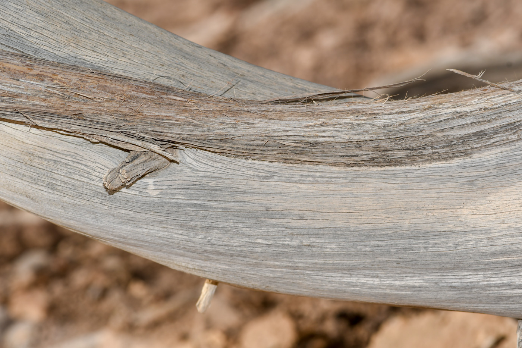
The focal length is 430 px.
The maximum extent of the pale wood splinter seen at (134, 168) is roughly 2.8 centimetres.
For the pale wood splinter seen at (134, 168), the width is 0.9 centimetres.
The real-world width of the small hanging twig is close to 0.5 centimetres.
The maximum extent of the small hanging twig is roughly 1.5 centimetres.
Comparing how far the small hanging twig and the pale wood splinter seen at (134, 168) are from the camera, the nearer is the pale wood splinter.
